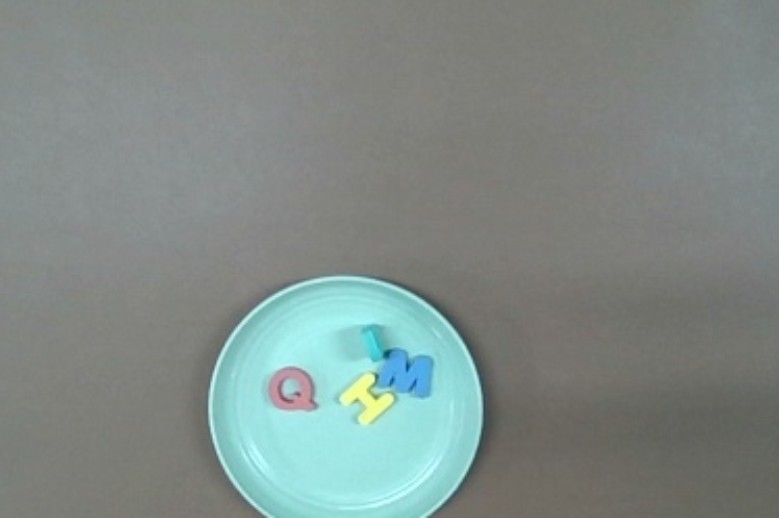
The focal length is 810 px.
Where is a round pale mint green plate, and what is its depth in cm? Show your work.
Pixel: (336, 479)
Opposite edges: (209, 409), (482, 409)
Apparent size = 482 - 209 = 273 px
Actual size ≈ 20.0 cm
Distance from the camera = focal length × actual size / apparent size = 810 × 20.0 / 273 = 59.3 cm
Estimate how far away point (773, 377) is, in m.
0.607
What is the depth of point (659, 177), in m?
0.587
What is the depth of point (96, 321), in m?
0.608
